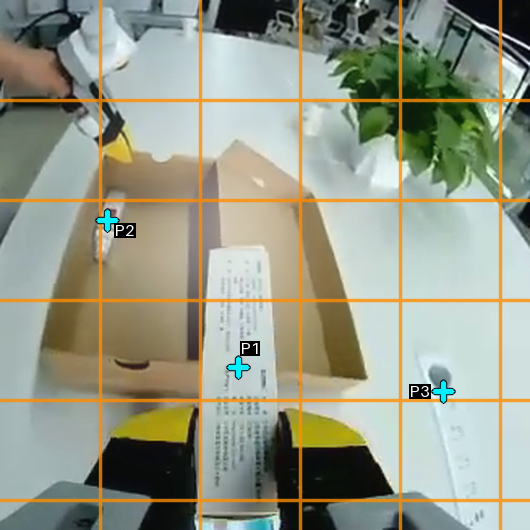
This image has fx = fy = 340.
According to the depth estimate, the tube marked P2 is 41 cm from the camera.
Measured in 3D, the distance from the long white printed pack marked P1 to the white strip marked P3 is 41 cm.
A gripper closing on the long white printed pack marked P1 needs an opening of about 3 cm.
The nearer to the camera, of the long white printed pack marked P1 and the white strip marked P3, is the long white printed pack.
